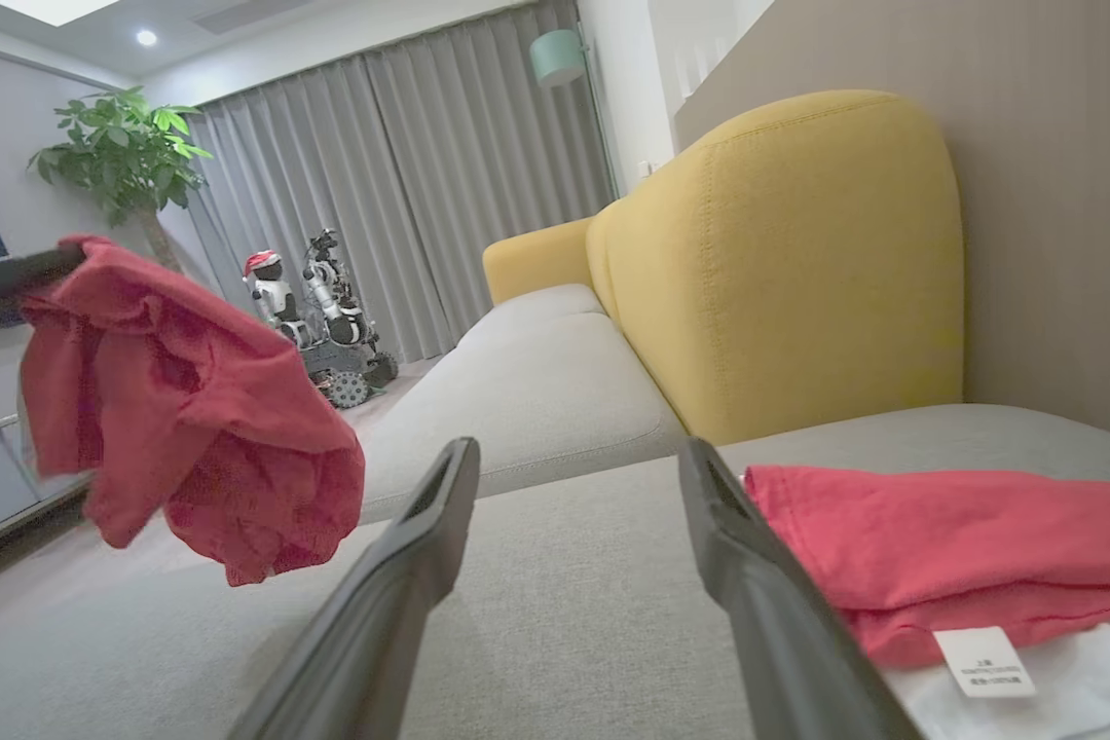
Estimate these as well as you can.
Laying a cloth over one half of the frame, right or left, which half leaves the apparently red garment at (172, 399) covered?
Left.
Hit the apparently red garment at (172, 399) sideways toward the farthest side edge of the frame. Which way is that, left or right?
Right.
